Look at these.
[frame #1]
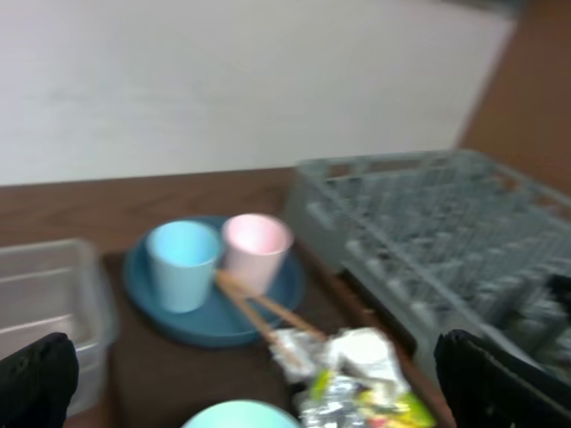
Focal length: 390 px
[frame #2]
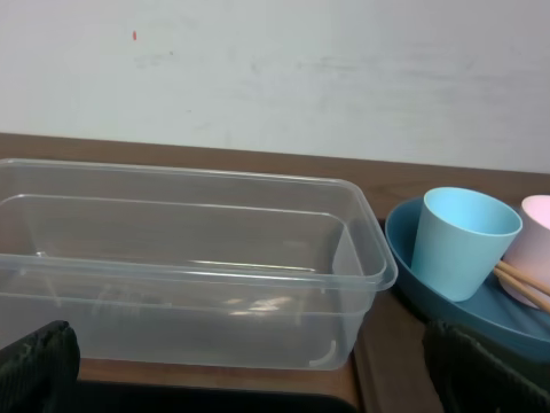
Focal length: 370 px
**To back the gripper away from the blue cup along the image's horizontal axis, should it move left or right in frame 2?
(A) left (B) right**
A

